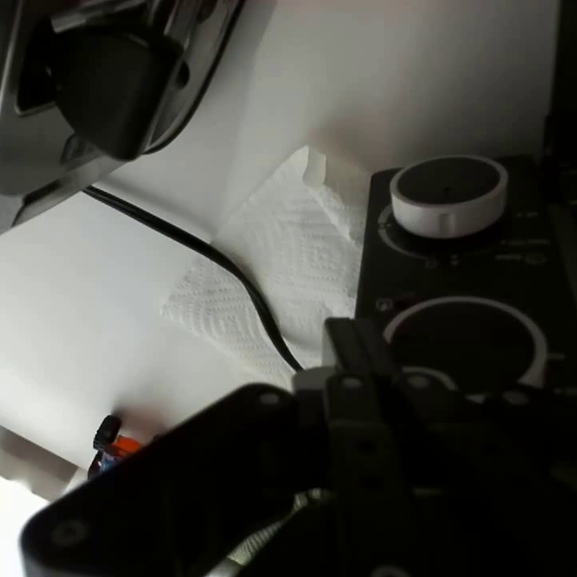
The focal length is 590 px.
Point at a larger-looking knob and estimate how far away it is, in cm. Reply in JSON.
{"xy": [447, 189], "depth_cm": 21.8}
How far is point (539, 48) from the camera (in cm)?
24.8
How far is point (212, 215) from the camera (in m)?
0.34
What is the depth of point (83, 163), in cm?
21.4
